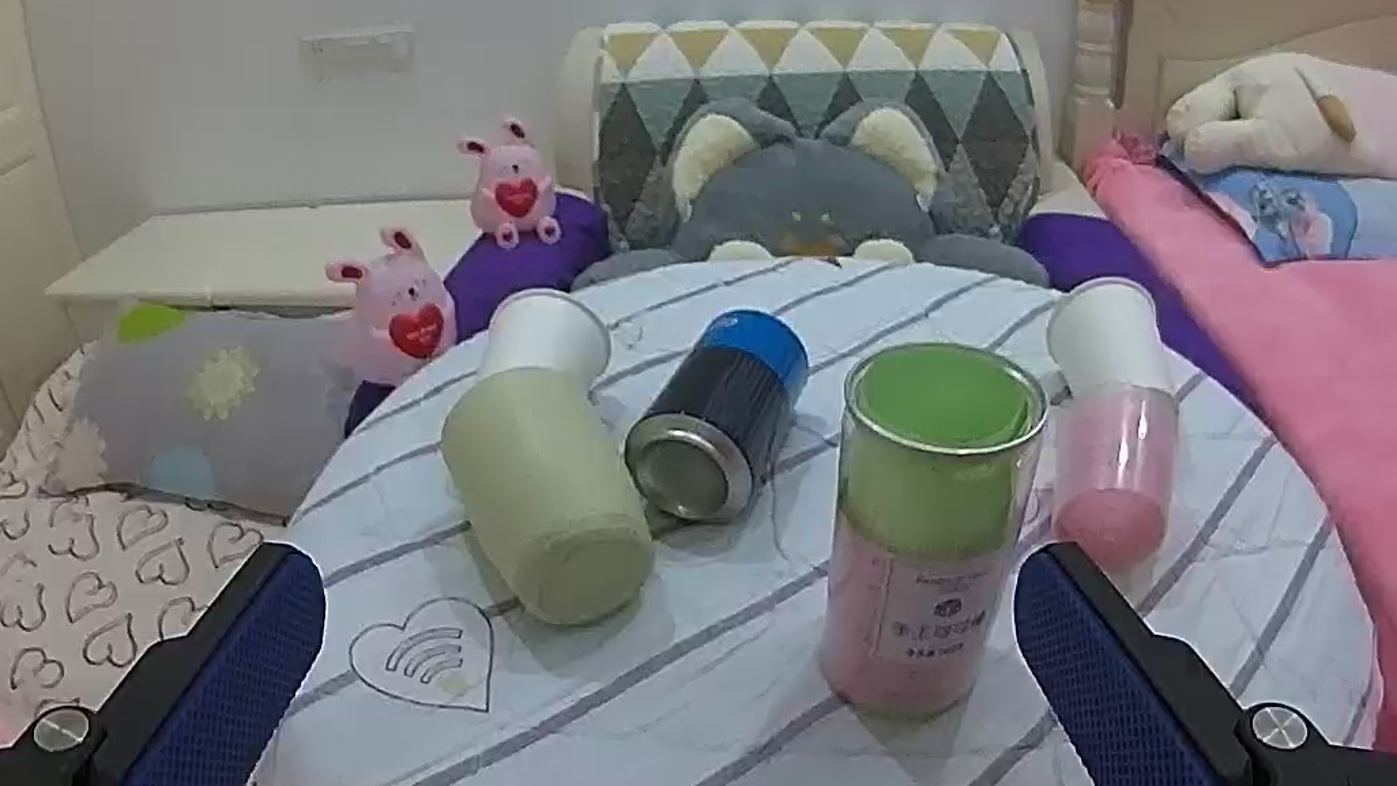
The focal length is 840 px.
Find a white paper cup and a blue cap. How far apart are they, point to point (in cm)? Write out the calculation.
White paper cup: pixel (542, 330), depth ~ 45.3 cm
Blue cap: pixel (746, 330), depth ~ 44.4 cm
Gap across the image ~ 11.0 cm
Depth gap = 45.3 - 44.4 = 0.9 cm
Total distance = sqrt(gap across the image**2 + depth gap**2) = sqrt(11.0**2 + 0.9**2) = 11.0 cm
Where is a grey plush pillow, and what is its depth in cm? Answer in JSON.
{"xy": [194, 403], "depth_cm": 107.5}
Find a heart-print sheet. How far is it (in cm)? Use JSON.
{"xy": [27, 601], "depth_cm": 85.6}
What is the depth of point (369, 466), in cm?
44.6
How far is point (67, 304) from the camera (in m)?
1.360
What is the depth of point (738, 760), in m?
0.275
